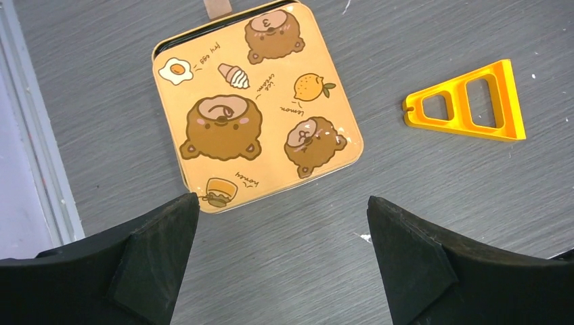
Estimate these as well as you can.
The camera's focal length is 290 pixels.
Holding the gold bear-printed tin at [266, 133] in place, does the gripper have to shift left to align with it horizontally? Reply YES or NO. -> YES
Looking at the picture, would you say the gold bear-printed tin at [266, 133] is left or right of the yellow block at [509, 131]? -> left
